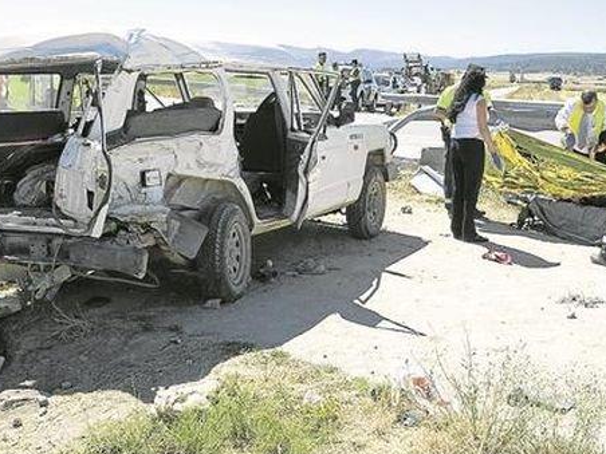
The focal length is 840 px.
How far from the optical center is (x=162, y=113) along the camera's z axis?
620cm

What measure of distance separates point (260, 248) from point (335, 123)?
1.45 meters

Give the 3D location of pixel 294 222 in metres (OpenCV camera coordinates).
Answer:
(-0.08, -0.04, 7.46)

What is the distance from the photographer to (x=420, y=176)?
1230 cm

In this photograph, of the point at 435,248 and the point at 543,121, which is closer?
the point at 435,248

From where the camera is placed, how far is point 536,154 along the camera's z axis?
10.1 m

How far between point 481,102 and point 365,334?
3.90 meters

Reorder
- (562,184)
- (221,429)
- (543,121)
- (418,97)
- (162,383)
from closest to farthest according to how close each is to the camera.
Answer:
(221,429)
(162,383)
(562,184)
(543,121)
(418,97)

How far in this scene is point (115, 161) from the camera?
18.5 feet

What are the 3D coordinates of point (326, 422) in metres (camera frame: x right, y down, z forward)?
(0.12, 0.99, 4.28)

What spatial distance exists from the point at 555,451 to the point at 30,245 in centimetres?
367

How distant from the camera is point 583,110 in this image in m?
10.6

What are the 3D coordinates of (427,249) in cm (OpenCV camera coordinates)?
(127, 23, 864)

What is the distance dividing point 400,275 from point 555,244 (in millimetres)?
2361

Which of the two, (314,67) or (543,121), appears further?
(543,121)

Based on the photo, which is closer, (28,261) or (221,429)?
(221,429)

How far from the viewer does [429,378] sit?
465 cm

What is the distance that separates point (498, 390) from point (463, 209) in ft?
16.4

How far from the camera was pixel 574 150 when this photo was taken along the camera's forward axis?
1068 centimetres

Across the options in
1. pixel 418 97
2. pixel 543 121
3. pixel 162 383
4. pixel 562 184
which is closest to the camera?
pixel 162 383

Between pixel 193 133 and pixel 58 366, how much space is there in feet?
6.53

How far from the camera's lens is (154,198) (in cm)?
586

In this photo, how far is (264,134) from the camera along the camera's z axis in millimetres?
7814
